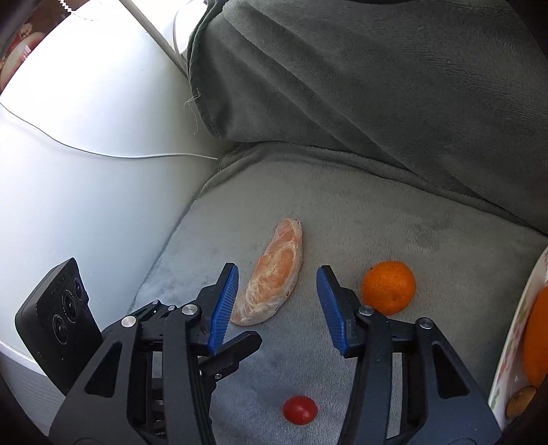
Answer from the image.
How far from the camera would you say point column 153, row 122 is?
About 23.8 centimeters from the camera.
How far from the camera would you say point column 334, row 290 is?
About 8.5 centimeters from the camera.
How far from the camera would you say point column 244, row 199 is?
About 25.6 centimeters from the camera.
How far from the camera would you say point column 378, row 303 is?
About 11.1 centimeters from the camera.
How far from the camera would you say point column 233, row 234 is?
About 23.3 centimeters from the camera.
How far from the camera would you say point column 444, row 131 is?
About 10.0 centimeters from the camera.
